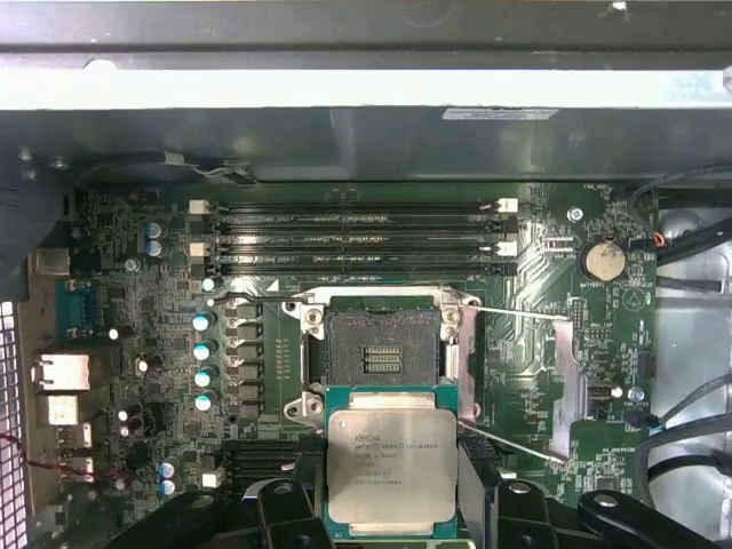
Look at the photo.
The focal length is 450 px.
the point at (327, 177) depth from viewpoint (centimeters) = 22.9
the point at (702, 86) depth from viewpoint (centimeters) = 8.4
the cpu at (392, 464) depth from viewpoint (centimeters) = 14.6
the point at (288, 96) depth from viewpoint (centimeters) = 8.4
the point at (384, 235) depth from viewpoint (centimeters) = 23.4
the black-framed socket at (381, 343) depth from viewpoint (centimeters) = 23.6
